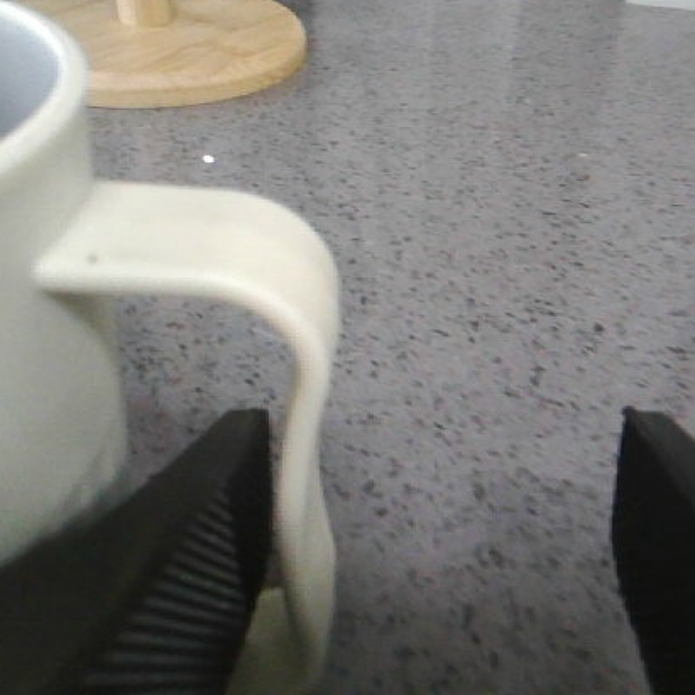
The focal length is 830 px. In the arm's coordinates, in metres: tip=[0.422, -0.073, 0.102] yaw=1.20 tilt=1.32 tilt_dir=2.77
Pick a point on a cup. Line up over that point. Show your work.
Cup: pixel (21, 242)
Where the gripper would land: (457, 656)
Error right in the picture ≈ -0.041 m
Error up in the picture ≈ -0.013 m, ignoring height (the point only appears above the landing spot because of the viewpoint)
Picture right, in the arm's axes = (cos(yaw), sin(yaw)) = (cos(1.20), sin(1.20)) = (0.362, 0.932)
Picture up, in the arm's axes = (-sin(yaw), cos(yaw)) = (-0.932, 0.362)
Move = error right · picture right + error up · picture up = -0.041 · (0.362, 0.932) + (-0.013) · (-0.932, 0.362) = (-0.003, -0.043) m
New position = tip + move = (0.422, -0.073) + (-0.003, -0.043) = (0.419, -0.116) m
Distance to move = √((-0.003)² + (-0.043)²) = 0.043 m
Lined up before the move (within 0.02 m)? 0.043 ≥ 0.02, so no
